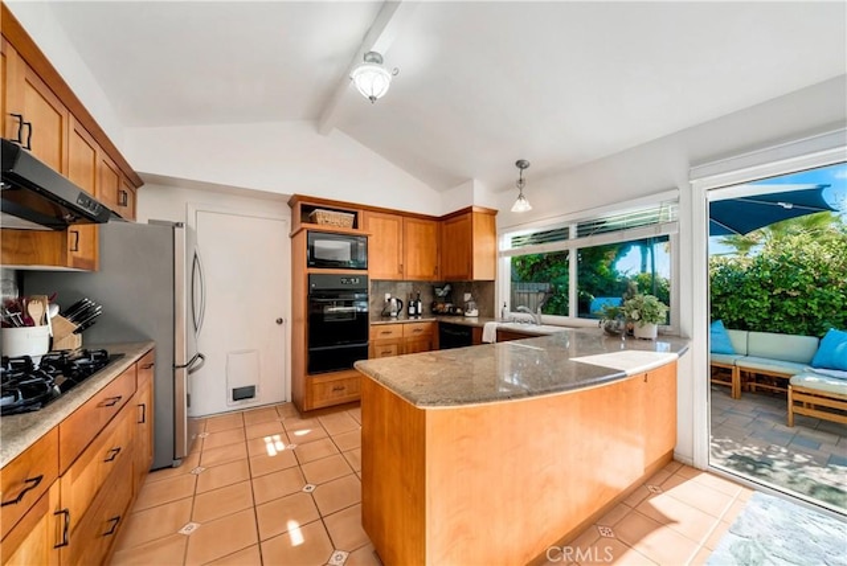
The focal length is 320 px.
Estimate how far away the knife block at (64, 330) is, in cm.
172.8
